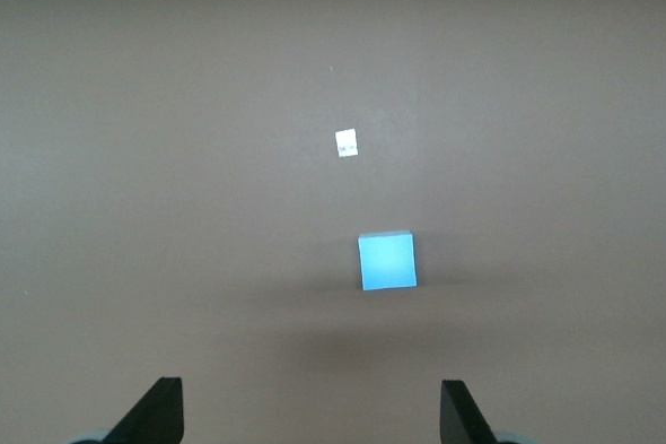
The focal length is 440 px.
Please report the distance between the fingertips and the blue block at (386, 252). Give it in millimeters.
362 millimeters.

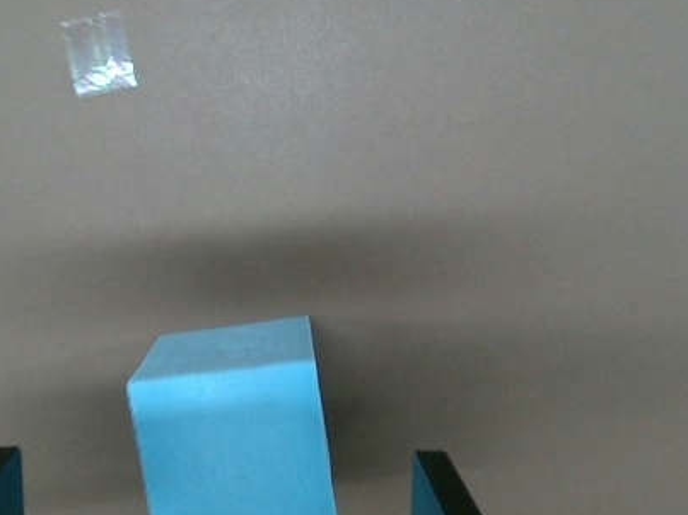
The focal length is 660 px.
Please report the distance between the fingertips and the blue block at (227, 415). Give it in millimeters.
26 millimeters.

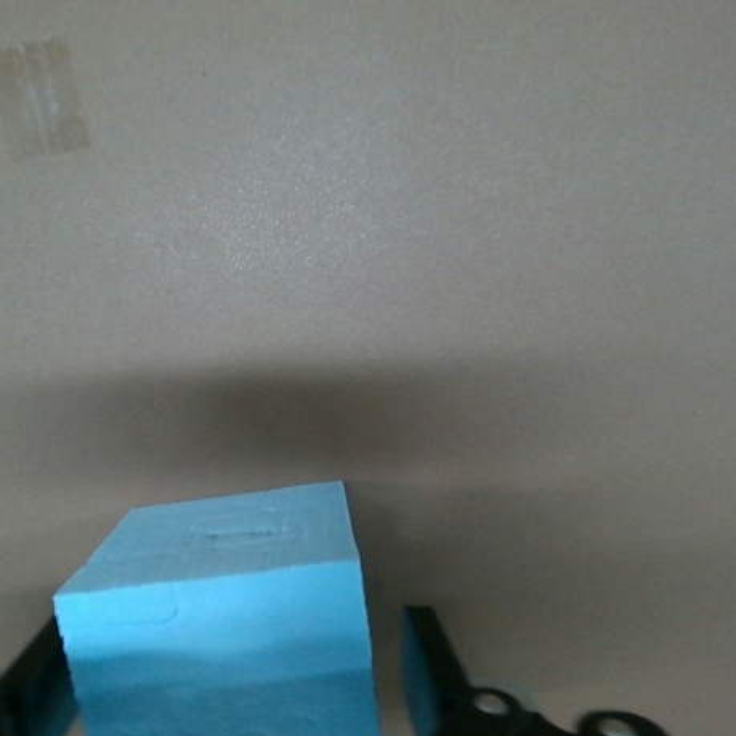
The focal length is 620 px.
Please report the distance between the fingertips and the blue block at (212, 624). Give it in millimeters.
56 millimeters.

